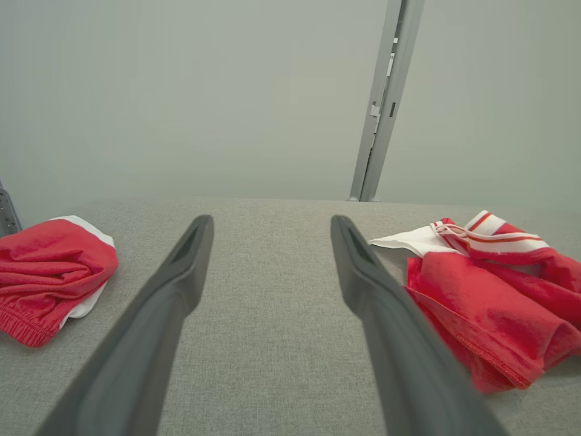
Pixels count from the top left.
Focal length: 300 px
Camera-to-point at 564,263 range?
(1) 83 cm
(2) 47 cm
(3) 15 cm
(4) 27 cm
4

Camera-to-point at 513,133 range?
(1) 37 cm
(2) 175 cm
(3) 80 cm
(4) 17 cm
3

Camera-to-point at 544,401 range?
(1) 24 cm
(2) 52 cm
1

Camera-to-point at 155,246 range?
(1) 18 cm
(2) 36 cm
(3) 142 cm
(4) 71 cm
2

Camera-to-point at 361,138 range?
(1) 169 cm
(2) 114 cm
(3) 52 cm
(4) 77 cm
4

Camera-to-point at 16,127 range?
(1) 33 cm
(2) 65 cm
2

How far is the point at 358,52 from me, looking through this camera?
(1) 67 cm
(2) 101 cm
1

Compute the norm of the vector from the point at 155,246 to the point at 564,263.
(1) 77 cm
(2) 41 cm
2

